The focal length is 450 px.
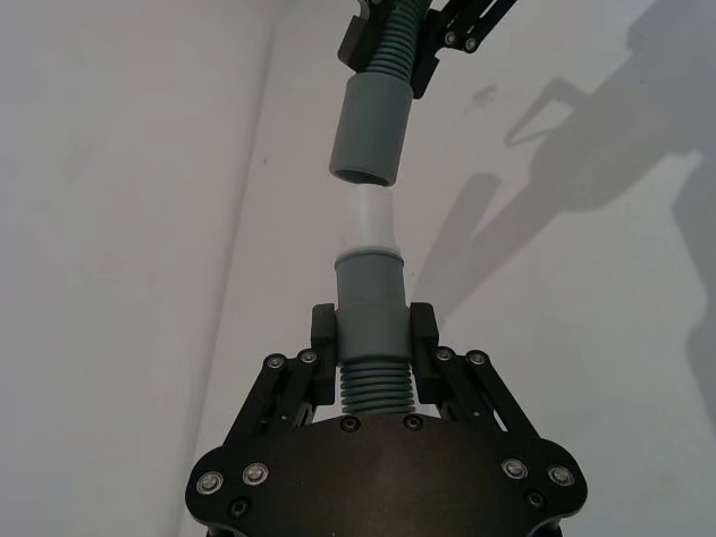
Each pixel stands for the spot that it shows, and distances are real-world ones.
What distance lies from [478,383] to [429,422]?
0.117 ft

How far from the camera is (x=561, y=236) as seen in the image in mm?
268

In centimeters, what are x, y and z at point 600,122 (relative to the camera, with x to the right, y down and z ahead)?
(16.4, -9.9, 30.0)

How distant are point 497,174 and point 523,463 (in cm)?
25.5

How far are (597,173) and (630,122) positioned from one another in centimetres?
4.3

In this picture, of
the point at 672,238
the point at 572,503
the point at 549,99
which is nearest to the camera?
the point at 572,503

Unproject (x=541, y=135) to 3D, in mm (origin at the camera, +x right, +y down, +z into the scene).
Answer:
(133, -96, 323)

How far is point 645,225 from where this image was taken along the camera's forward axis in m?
0.25

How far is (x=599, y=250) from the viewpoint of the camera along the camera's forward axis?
250 mm

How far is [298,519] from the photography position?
0.317ft

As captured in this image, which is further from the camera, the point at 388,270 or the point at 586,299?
the point at 586,299

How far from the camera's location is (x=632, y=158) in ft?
0.89

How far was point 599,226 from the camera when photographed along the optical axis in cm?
25.9

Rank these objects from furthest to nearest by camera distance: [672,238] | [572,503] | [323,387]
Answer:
[672,238] → [323,387] → [572,503]

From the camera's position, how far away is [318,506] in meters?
0.10

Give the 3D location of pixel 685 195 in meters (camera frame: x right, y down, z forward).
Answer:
(0.179, -0.040, 0.243)

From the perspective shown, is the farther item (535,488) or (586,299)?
(586,299)

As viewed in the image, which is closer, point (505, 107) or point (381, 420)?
point (381, 420)

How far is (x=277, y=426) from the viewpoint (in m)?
0.13

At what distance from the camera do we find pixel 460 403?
0.453ft

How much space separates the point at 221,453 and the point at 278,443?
0.55 inches

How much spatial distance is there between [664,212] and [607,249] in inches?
1.40

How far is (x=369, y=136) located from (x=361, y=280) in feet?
0.20
